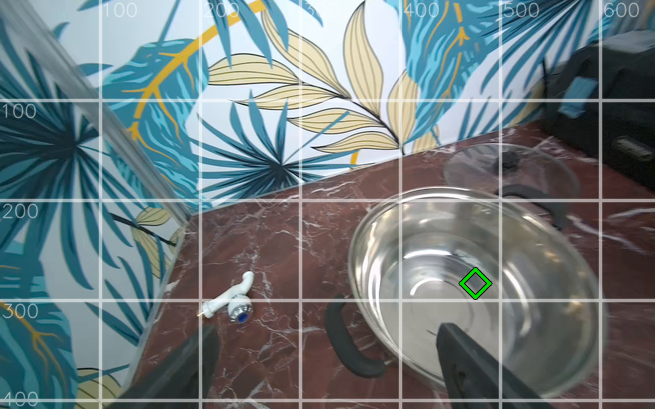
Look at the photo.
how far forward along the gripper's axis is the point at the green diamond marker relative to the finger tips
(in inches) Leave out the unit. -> 8.4
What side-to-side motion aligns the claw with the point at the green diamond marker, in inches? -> right: 9.4
